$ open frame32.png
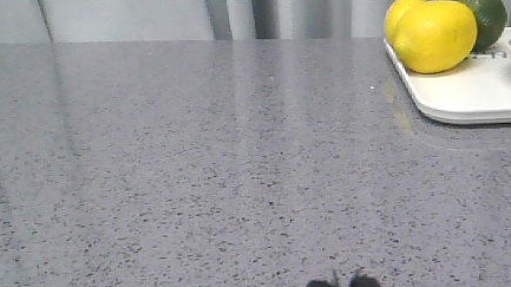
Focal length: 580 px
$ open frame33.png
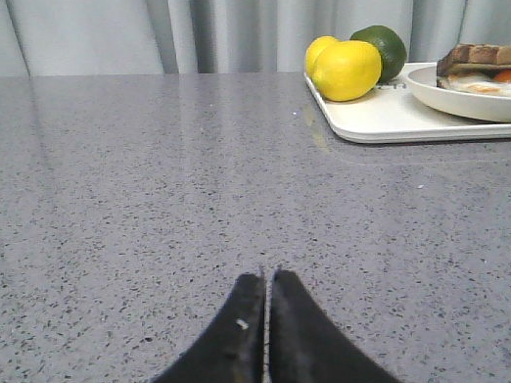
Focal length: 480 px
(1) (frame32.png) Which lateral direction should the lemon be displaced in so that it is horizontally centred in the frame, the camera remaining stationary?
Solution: Left.
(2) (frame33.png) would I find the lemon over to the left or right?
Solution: Right.
